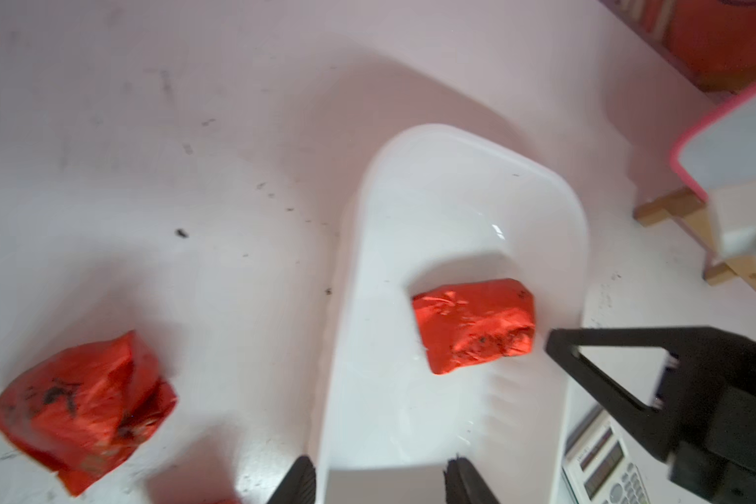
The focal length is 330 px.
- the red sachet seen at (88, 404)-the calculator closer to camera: the red sachet
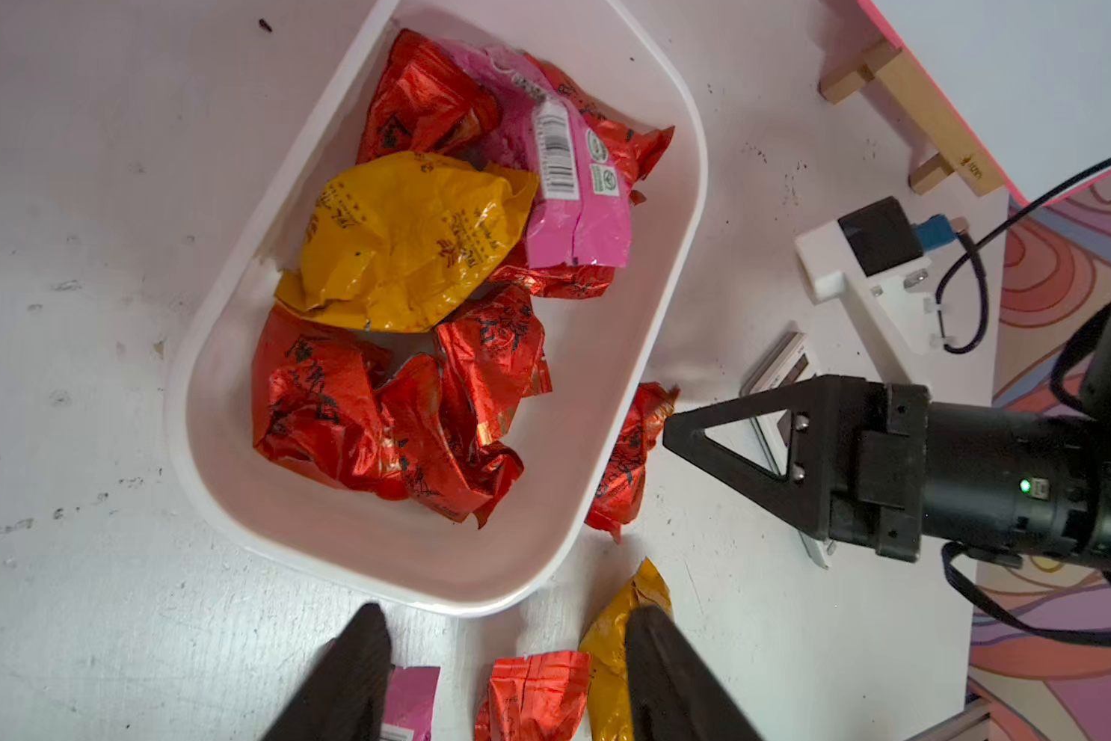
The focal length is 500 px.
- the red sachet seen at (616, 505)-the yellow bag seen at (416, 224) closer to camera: the yellow bag
